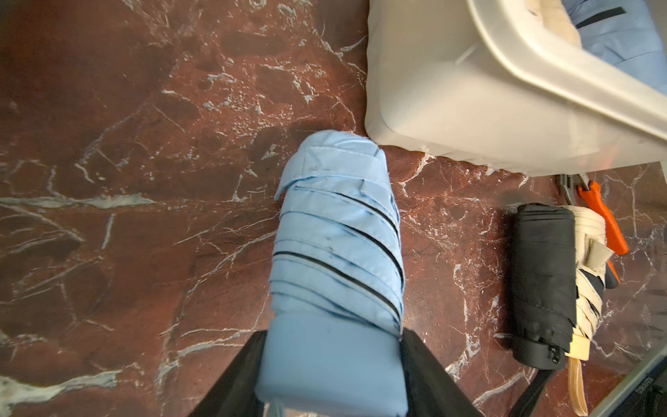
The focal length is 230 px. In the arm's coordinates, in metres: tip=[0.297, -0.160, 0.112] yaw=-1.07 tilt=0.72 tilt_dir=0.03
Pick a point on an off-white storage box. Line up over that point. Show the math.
Off-white storage box: at (483, 90)
Spot straight below the gripper: (333, 339)
Offset right in the image ≈ 0.074 m
Offset up in the image ≈ 0.108 m
Image right, in the arm's axes = (cos(yaw), sin(yaw)) = (cos(-1.07), sin(-1.07)) = (0.480, -0.877)
Image up, in the arm's axes = (-sin(yaw), cos(yaw)) = (0.877, 0.480)
Move = offset right · image right + offset up · image up = 0.074 · (0.480, -0.877) + 0.108 · (0.877, 0.480) = (0.130, -0.013) m
New position = tip + move = (0.297, -0.160) + (0.130, -0.013) = (0.427, -0.173) m
Distance to move = √(0.130² + (-0.013)²) = 0.131 m
Lined up to begin with (within 0.02 m)? 0.131 ≥ 0.02, so no
